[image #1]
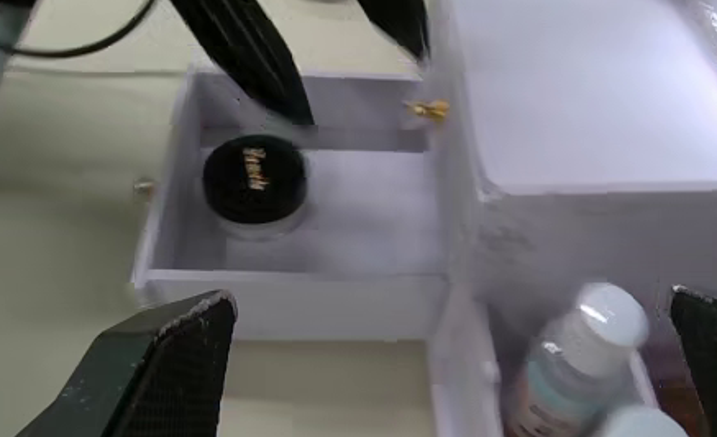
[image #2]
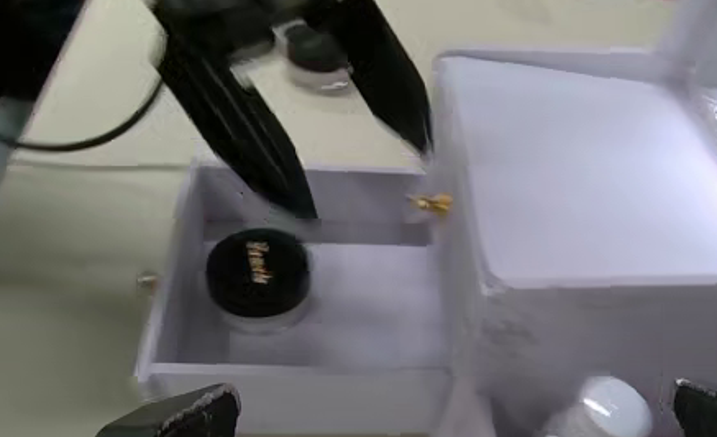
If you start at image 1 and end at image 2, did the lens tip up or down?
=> Up
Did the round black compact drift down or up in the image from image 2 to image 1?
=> Up
